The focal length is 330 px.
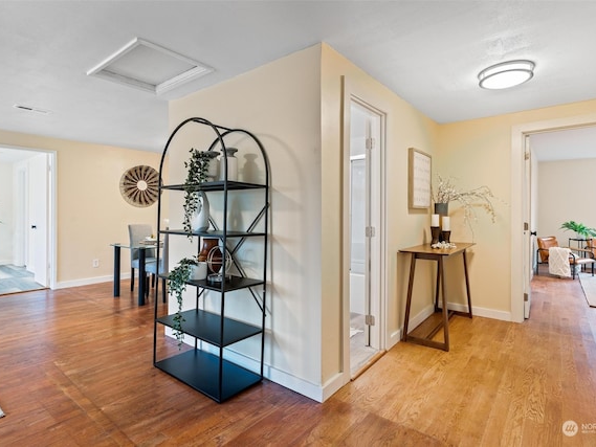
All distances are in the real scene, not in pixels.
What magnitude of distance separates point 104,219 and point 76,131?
1560 millimetres

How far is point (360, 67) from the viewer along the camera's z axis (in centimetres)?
240

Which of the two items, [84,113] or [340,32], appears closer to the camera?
[340,32]

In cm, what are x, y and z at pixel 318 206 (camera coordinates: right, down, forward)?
(13, -11, 207)

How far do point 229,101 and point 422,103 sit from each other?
6.02 ft

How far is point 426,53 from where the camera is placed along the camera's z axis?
219 cm

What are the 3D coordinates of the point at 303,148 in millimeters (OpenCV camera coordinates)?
(36, -489, 2133)

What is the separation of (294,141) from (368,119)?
961 mm

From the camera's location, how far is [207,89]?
2814 millimetres

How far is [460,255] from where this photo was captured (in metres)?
3.84

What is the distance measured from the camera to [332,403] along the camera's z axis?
2019 mm

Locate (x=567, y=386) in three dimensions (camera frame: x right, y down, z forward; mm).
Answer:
(1800, 1092, 2158)

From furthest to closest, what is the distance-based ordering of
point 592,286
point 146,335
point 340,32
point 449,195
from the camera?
point 592,286 → point 449,195 → point 146,335 → point 340,32

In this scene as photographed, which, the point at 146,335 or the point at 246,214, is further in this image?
the point at 146,335

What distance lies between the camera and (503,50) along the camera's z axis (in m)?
2.13

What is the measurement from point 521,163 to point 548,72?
3.86 feet

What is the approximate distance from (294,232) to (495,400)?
5.37 ft

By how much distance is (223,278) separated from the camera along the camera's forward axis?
6.76 ft

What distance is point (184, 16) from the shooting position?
1.83 m

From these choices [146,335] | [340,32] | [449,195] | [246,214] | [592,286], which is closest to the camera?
[340,32]

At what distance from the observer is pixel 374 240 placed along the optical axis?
279 cm

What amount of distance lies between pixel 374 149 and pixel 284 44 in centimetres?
113
